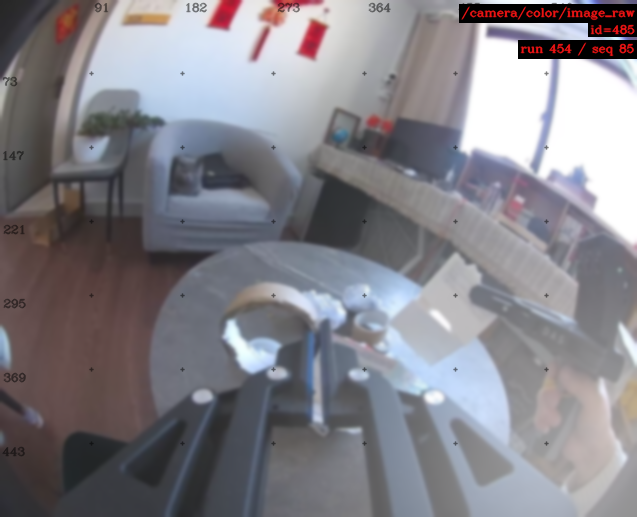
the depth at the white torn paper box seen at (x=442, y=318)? about 20.4 cm
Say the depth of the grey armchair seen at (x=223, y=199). about 98.3 cm
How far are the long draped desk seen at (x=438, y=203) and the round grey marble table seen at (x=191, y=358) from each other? about 102.3 cm
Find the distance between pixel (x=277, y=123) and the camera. about 143.2 cm
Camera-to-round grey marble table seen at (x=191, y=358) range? about 18.5 cm
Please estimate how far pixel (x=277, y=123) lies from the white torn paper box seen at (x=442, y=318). about 162.1 cm
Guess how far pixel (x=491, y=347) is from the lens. about 105.1 cm
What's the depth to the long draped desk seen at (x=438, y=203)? about 92.0 cm
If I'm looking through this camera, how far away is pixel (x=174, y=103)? about 103.4 cm
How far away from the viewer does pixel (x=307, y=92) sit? about 137.9 cm
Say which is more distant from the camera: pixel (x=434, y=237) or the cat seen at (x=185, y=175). pixel (x=434, y=237)
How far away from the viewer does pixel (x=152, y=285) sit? about 88.8 cm
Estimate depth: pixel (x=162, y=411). about 13.2 cm
